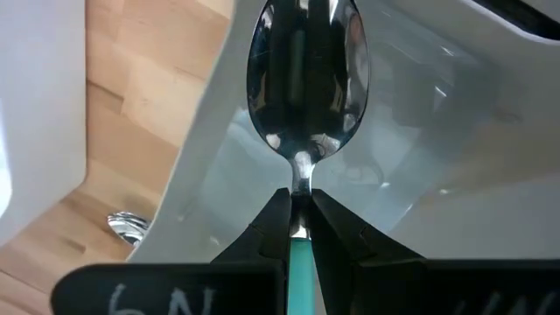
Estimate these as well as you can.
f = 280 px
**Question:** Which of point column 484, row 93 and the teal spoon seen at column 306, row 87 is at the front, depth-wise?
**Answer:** teal spoon seen at column 306, row 87

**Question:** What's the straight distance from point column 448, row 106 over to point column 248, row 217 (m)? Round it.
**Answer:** 0.14

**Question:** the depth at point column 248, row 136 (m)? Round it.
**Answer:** 0.18

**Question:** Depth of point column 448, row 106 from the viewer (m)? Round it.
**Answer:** 0.15

